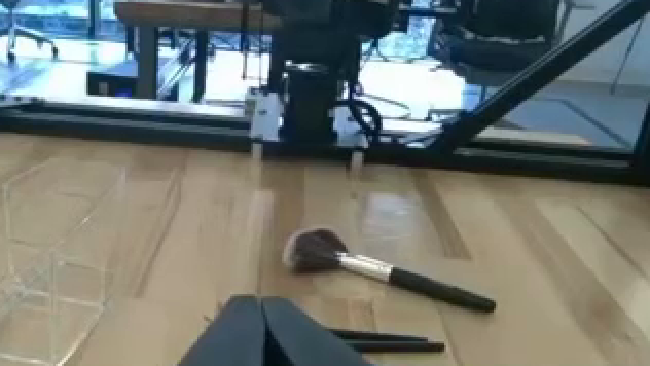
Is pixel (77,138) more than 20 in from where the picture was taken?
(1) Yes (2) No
1
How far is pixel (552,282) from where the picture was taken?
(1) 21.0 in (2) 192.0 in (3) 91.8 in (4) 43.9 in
1
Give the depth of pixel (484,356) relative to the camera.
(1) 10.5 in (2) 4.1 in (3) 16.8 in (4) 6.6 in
3
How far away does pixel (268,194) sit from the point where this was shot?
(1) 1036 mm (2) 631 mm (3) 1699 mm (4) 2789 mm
2
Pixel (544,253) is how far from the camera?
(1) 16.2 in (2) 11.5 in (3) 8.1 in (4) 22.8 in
4
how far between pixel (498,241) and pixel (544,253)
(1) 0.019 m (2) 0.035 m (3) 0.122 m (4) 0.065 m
2
